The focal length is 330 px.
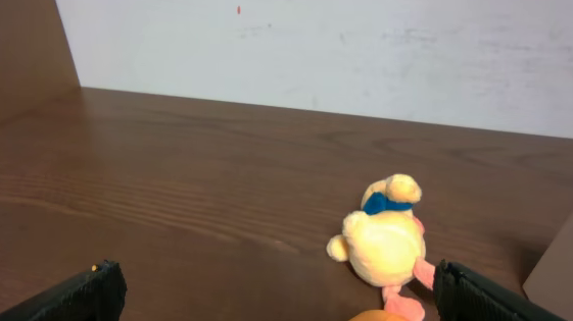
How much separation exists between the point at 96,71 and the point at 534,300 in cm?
75.7

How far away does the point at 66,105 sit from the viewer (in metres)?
0.59

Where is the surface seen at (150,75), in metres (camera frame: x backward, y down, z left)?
(-0.636, -0.165, 0.265)

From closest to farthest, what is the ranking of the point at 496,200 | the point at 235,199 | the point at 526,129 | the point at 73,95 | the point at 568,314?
the point at 568,314 → the point at 235,199 → the point at 496,200 → the point at 526,129 → the point at 73,95

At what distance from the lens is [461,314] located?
3.19 inches

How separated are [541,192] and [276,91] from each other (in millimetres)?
426

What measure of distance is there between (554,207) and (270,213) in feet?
1.13

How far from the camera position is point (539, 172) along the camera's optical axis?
47.6 centimetres

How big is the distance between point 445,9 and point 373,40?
110 millimetres

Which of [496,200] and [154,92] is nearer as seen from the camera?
[496,200]

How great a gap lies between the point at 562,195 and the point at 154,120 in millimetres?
601

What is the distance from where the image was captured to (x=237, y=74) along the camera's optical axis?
0.61m

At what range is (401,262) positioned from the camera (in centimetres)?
26.4

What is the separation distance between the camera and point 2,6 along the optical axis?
0.51 m

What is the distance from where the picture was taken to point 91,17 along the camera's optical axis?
0.59m

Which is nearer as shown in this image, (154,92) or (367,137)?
(367,137)

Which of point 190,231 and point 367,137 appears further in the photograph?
point 367,137

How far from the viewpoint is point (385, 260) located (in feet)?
0.87

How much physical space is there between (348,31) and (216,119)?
0.863ft

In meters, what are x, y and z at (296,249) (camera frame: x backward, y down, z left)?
(-0.329, 0.088, -0.010)

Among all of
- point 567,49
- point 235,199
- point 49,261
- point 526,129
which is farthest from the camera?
point 526,129

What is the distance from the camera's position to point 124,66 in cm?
63.6

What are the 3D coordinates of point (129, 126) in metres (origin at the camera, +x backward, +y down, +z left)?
(-0.533, -0.055, 0.257)
